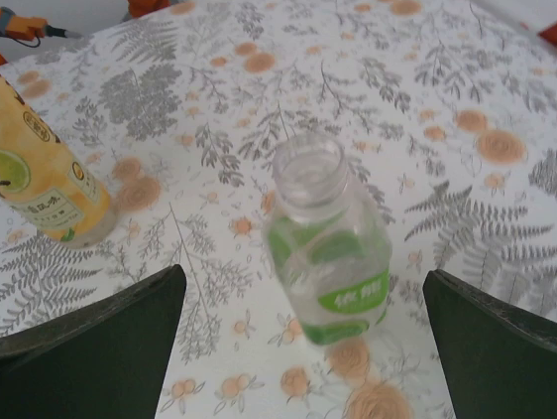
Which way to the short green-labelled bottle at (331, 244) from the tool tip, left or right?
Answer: Should be right.
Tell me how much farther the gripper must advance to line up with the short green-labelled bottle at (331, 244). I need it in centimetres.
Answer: About 2.2 cm, forward only.
